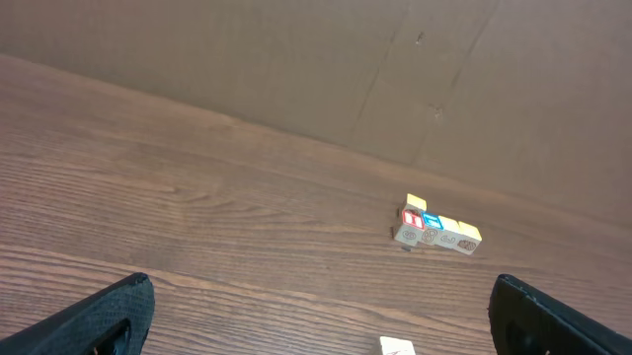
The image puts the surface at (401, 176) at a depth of 24.2 inches.
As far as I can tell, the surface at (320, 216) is 16.4 inches from the camera.
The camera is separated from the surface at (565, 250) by 22.1 inches.
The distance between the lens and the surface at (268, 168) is 18.8 inches.
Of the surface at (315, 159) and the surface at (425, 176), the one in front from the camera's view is the surface at (315, 159).
